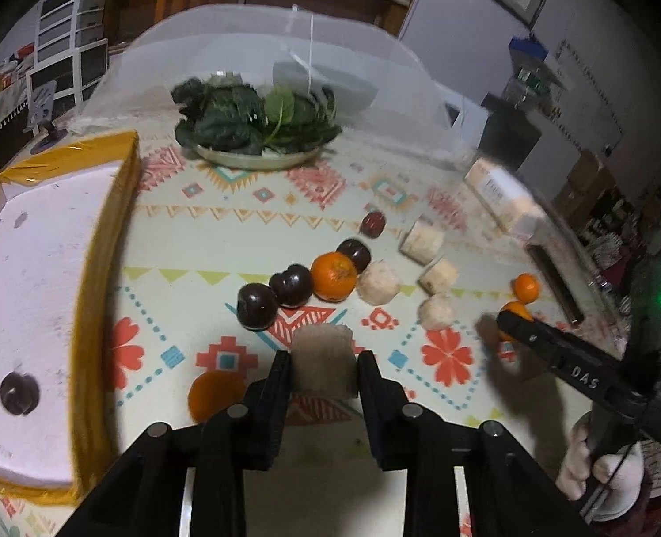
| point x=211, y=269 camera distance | 18.2 cm. |
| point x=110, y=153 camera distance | 20.3 cm. |
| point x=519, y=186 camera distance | 37.6 cm. |
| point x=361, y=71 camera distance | 38.7 cm. |
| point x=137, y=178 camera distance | 21.0 cm. |
